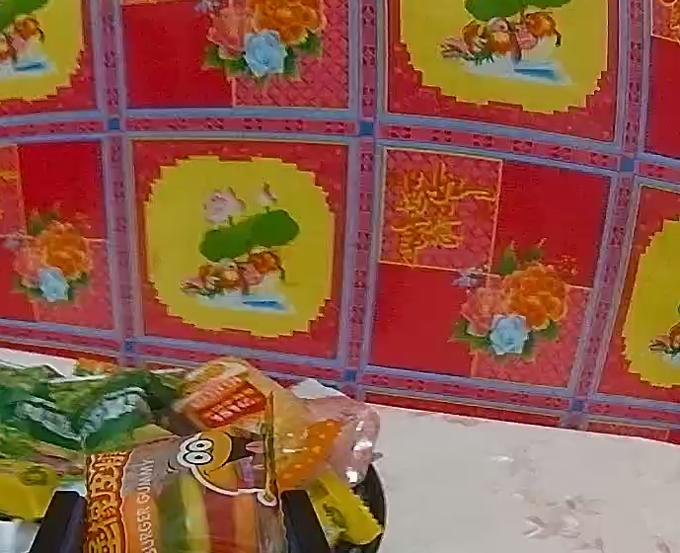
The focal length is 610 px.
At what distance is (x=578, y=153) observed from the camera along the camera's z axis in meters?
0.31

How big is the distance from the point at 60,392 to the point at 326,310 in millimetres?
173

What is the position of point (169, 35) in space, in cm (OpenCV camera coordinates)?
(-8.9, -14.0, 31.7)

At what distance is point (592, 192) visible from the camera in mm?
320

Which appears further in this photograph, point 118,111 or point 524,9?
point 118,111

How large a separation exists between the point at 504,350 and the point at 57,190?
0.968ft

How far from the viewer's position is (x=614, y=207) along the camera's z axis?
0.32m

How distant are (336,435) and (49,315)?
0.27 meters

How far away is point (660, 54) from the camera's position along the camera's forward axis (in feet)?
0.94

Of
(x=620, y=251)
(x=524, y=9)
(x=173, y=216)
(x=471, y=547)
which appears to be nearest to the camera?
(x=471, y=547)

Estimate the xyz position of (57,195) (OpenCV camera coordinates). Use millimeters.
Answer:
(-178, -56, 357)

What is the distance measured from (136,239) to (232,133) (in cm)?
9.2

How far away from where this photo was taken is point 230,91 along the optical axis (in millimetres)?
325

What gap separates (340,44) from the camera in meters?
0.31

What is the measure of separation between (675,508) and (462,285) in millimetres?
173

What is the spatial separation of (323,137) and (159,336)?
16.7 centimetres

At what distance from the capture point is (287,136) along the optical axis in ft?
1.09

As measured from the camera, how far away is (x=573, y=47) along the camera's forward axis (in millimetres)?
295

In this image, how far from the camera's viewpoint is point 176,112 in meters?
0.33

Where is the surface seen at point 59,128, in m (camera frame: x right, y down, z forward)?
(-0.169, -0.097, 0.341)

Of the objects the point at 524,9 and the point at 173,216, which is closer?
the point at 524,9

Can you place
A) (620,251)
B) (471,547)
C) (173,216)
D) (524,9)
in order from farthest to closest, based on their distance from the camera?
(173,216)
(620,251)
(524,9)
(471,547)
